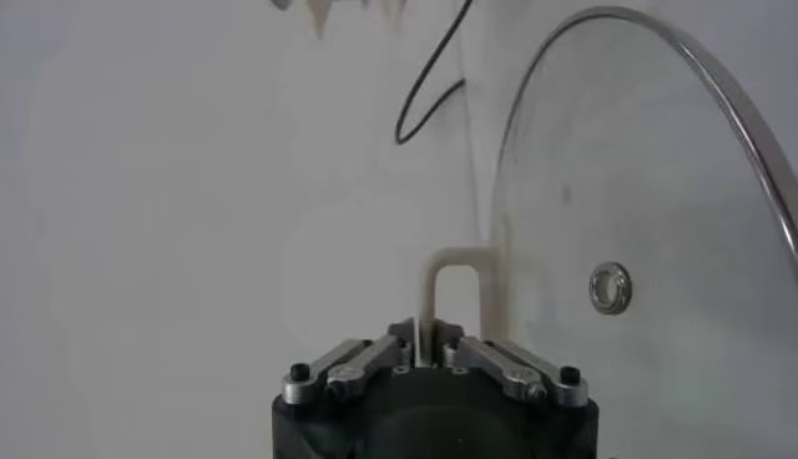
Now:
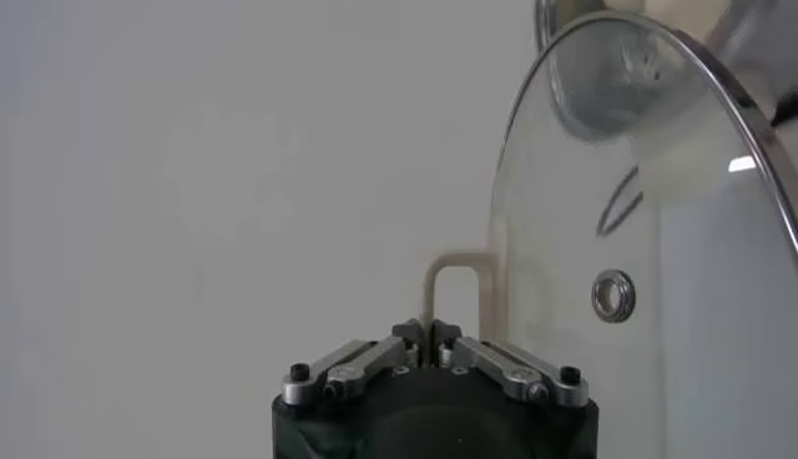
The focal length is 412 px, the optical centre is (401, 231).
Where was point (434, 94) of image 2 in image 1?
[253, 35]
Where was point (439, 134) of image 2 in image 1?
[260, 71]
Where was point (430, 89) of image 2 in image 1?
[250, 31]
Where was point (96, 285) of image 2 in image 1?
out of view
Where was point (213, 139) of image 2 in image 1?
[39, 86]
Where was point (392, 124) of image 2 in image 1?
[215, 64]
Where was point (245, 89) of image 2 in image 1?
[68, 38]
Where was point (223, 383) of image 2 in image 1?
[62, 318]
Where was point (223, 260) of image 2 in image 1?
[57, 200]
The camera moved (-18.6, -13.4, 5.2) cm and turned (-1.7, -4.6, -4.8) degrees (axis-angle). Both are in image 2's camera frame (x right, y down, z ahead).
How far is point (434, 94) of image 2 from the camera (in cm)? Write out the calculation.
In image 1: (253, 35)
Lens distortion: small
With the camera's turn undone = (253, 35) rotated by (1.7, 4.6, 4.8) degrees = (305, 14)
Shift in x = 305 - 434 = -129 px
Pixels from centre = 305 - 401 = -96 px
Depth = (focal length * move right - pixels from centre * move ahead) / shift = (412 * (-18.6) - (-96) * 5.2) / (-129) = (-7663.2 - (-499.2)) / (-129) = -7164 / (-129) = 55.5 cm
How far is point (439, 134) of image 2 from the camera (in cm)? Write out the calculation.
In image 1: (260, 71)
Lens distortion: small
With the camera's turn undone = (260, 71) rotated by (1.7, 4.6, 4.8) degrees = (309, 51)
Shift in x = 309 - 439 = -130 px
Pixels from centre = 309 - 401 = -92 px
Depth = (focal length * move right - pixels from centre * move ahead) / shift = (412 * (-18.6) - (-92) * 5.2) / (-130) = (-7663.2 - (-478.4)) / (-130) = -7184.8 / (-130) = 55.3 cm
